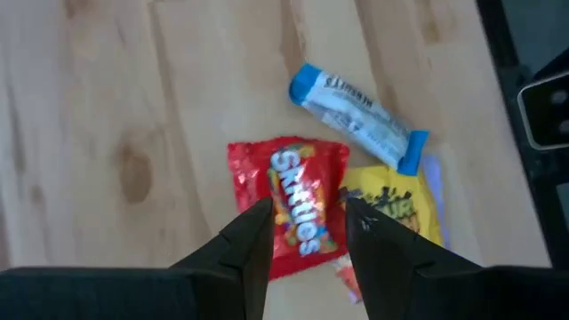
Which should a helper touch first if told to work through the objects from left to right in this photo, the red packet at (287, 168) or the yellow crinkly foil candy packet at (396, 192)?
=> the red packet
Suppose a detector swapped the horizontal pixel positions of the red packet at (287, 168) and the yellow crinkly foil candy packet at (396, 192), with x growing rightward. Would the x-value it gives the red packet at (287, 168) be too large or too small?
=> too large
